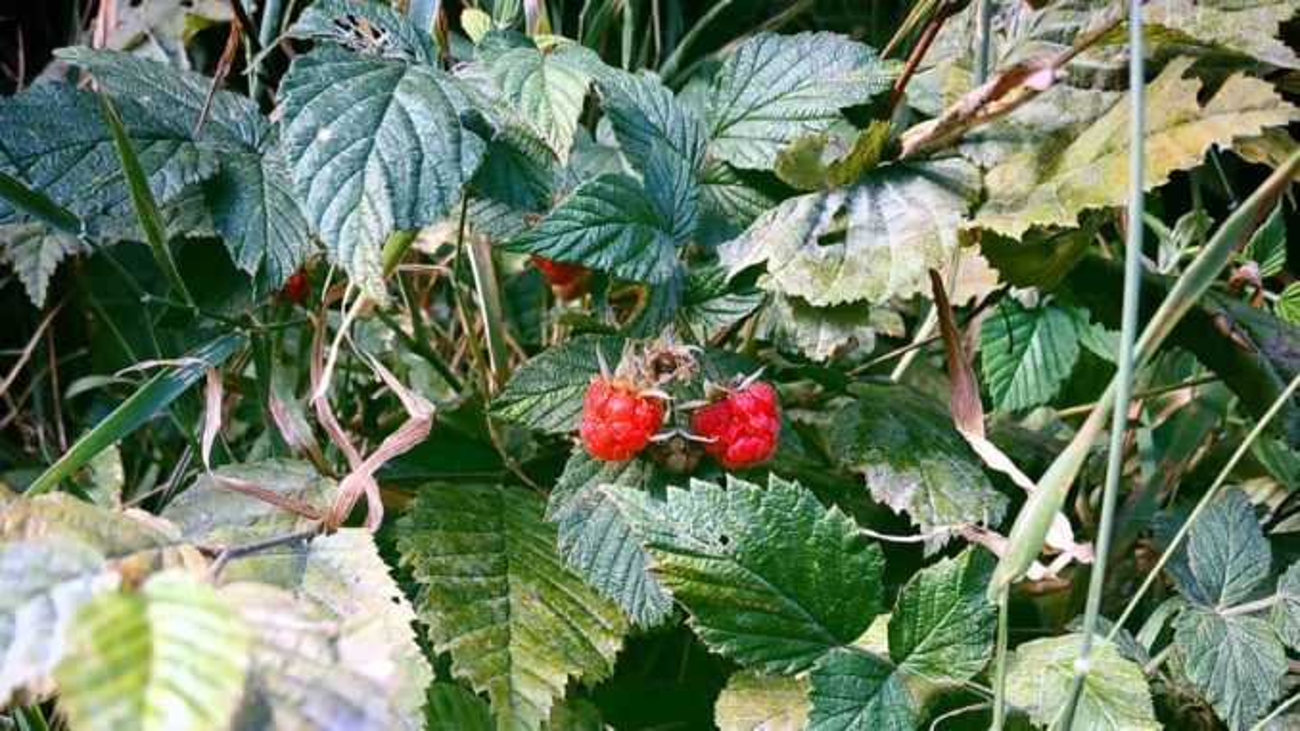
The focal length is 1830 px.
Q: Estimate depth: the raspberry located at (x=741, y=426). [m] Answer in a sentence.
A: The distance between the camera and the raspberry located at (x=741, y=426) comes out to 0.407 m.
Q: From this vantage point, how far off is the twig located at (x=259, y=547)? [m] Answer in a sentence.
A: From where the picture was taken, the twig located at (x=259, y=547) is about 0.369 m away.
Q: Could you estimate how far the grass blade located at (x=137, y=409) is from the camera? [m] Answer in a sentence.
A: Relative to the camera, the grass blade located at (x=137, y=409) sits at a depth of 0.407 m.
